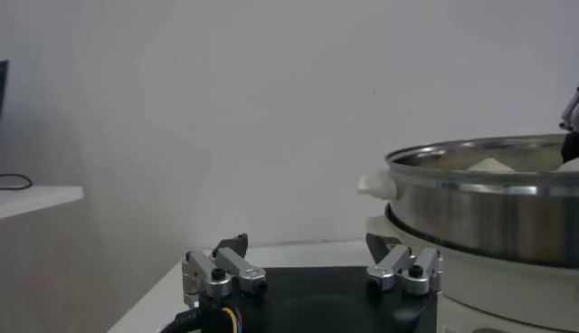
(1) distance the point at (x=553, y=112) and the point at (x=477, y=254)
Use inches.
Solution: 20.7
(2) distance the point at (x=168, y=240) and the point at (x=416, y=35)
Use inches.
Solution: 28.0
(3) distance the point at (x=545, y=188) and the point at (x=56, y=152)
Use inches.
Solution: 35.8
